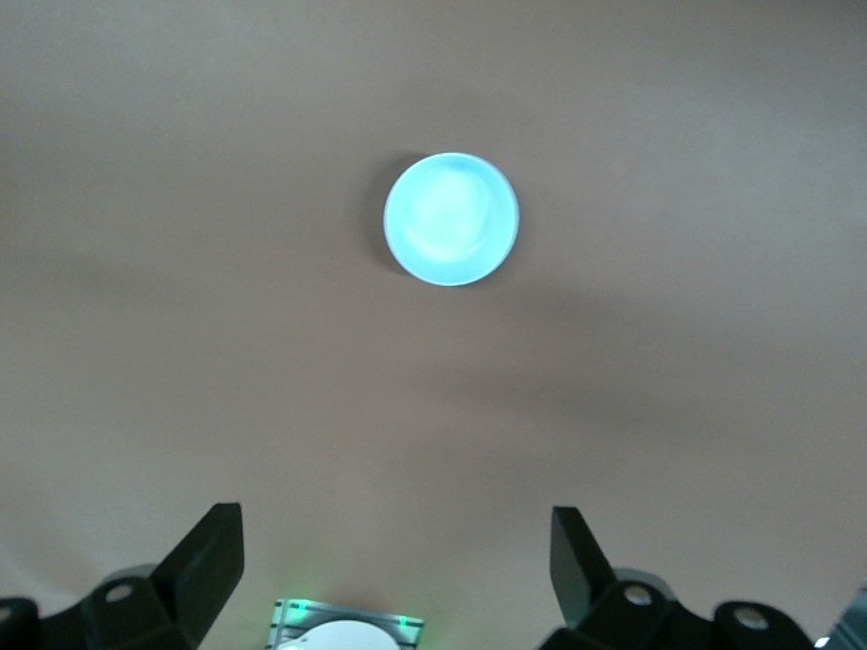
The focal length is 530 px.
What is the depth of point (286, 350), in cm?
55.0
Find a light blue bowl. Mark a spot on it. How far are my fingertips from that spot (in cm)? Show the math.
Where the fingertips would meet: at (402, 518), depth: about 16.4 cm
Light blue bowl: at (450, 220), depth: about 51.3 cm
Ahead = object depth - fingertip depth = 51.3 - 16.4 = 34.9 cm
Right of the fingertips: about 2.4 cm
Down from the fingertips: about -16.4 cm
Distance = sqrt(ahead^2 + right^2 + down^2) = sqrt(34.9^2 + 2.4^2 + (-16.4)^2) = 38.6 cm
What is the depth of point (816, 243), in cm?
54.3
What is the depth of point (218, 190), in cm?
49.3
